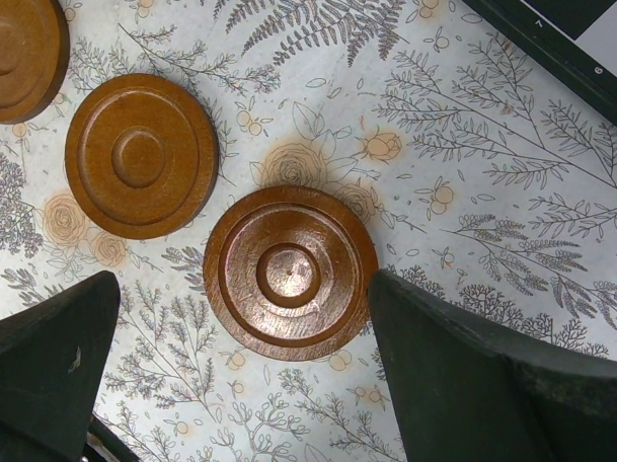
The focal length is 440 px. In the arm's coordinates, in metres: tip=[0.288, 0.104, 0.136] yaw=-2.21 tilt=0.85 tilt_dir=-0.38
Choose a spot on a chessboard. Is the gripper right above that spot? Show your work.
Chessboard: pixel (589, 23)
Spot straight below the gripper: (302, 243)
Gap right in the image ≈ 0.140 m
Gap up in the image ≈ 0.110 m
Image right, in the arm's axes = (cos(yaw), sin(yaw)) = (cos(-2.21), sin(-2.21)) = (-0.597, -0.803)
Image up, in the arm's axes = (-sin(yaw), cos(yaw)) = (0.803, -0.597)
Move = gap right * image right + gap up * image up = 0.140 * (-0.597, -0.803) + 0.110 * (0.803, -0.597) = (0.005, -0.178) m
Target = tip + move = (0.288, 0.104) + (0.005, -0.178) = (0.293, -0.074) m
Distance to move = sqrt(0.005^2 + (-0.178)^2) = 0.178 m
Lined up (within 0.02 m)? 0.178 >= 0.02, so no
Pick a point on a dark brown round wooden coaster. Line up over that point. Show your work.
Dark brown round wooden coaster: pixel (290, 268)
Spot straight below the gripper: (302, 243)
Gap right in the image ≈ -0.007 m
Gap up in the image ≈ -0.017 m
Image right, in the arm's axes = (cos(yaw), sin(yaw)) = (cos(-2.21), sin(-2.21)) = (-0.597, -0.803)
Image up, in the arm's axes = (-sin(yaw), cos(yaw)) = (0.803, -0.597)
Move = gap right * image right + gap up * image up = -0.007 * (-0.597, -0.803) + (-0.017) * (0.803, -0.597) = (-0.009, 0.016) m
Target = tip + move = (0.288, 0.104) + (-0.009, 0.016) = (0.279, 0.120) m
Distance to move = sqrt((-0.009)^2 + 0.016^2) = 0.018 m
Lined up to begin with (within 0.02 m)? 0.018 < 0.02, so yes
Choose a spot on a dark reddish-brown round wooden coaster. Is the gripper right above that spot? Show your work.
Dark reddish-brown round wooden coaster: pixel (3, 27)
Spot straight below the gripper: (302, 243)
Gap right in the image ≈ -0.219 m
Gap up in the image ≈ 0.152 m
Image right, in the arm's axes = (cos(yaw), sin(yaw)) = (cos(-2.21), sin(-2.21)) = (-0.597, -0.803)
Image up, in the arm's axes = (-sin(yaw), cos(yaw)) = (0.803, -0.597)
Move = gap right * image right + gap up * image up = -0.219 * (-0.597, -0.803) + 0.152 * (0.803, -0.597) = (0.253, 0.085) m
Target = tip + move = (0.288, 0.104) + (0.253, 0.085) = (0.541, 0.189) m
Distance to move = sqrt(0.253^2 + 0.085^2) = 0.267 m
Lined up (within 0.02 m)? 0.267 >= 0.02, so no
